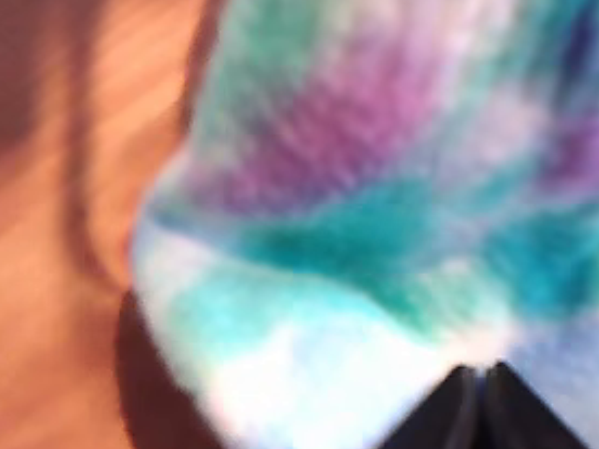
Question: How far does the surface at (541, 118) sit from the sock at (474, 83) (cm)? Roughly is fine. Don't use digits.
Answer: One centimetre.

Question: Range to the sock at (474, 83) (cm)? Roughly is fine. Don't use digits.
Answer: Fourteen centimetres.

Question: What depth does the camera see the surface at (96, 311) at (cm)? Roughly is fine. Don't use digits.
Answer: Fifteen centimetres.

Question: Which is the more faraway one, the surface at (9, 116) or the surface at (541, 118)?
Answer: The surface at (9, 116).

Question: At what distance from the camera does the surface at (515, 222) appear (cm)? Roughly is fine. Don't use digits.
Answer: Fourteen centimetres.

Question: distance from camera to the surface at (68, 369) (cm)? Roughly is fine. Don't use digits.
Answer: Fifteen centimetres.

